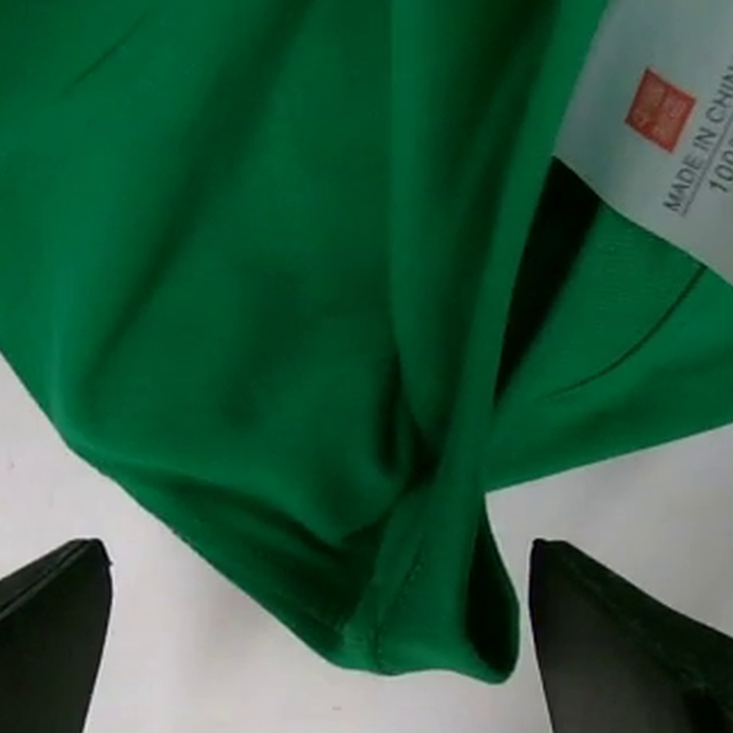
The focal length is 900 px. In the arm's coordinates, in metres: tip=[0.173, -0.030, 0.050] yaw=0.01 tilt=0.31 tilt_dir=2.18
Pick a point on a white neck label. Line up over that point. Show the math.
White neck label: at (731, 117)
Going straight down, the gripper lands at: (329, 505)
Gap right in the picture ≈ 0.050 m
Gap up in the picture ≈ 0.075 m
Picture right, in the arm's axes = (cos(yaw), sin(yaw)) = (cos(0.01), sin(0.01)) = (1.000, 0.010)
Picture up, in the arm's axes = (-sin(yaw), cos(yaw)) = (-0.010, 1.000)
Move = gap right × picture right + gap up × picture up = 0.050 × (1.000, 0.010) + 0.075 × (-0.010, 1.000) = (0.049, 0.075) m
Target = tip + move = (0.173, -0.030) + (0.049, 0.075) = (0.222, 0.045) m
Distance to move = √(0.049² + 0.075²) = 0.090 m
Lined up before moving (within 0.02 m)? 0.090 ≥ 0.02, so no
